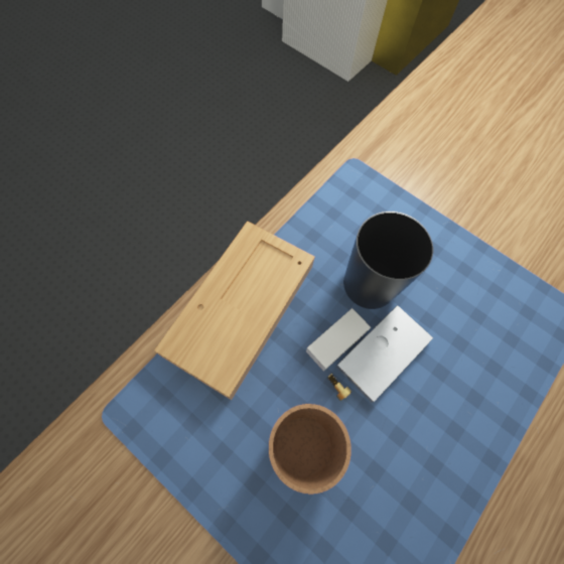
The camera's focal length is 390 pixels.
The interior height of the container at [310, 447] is 7.7 centimeters.
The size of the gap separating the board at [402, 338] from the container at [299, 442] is 5.9 centimeters.
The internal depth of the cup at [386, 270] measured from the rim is 11.5 centimeters.
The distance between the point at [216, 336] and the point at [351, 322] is 17.6 centimeters.
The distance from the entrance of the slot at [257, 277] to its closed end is 0.4 centimeters.
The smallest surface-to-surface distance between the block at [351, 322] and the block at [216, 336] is 5.1 centimeters.
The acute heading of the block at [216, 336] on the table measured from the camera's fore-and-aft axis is 26°.
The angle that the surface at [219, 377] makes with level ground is 0°.
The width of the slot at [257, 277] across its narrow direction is 5.1 centimeters.
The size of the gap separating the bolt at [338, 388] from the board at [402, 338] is 0.9 centimeters.
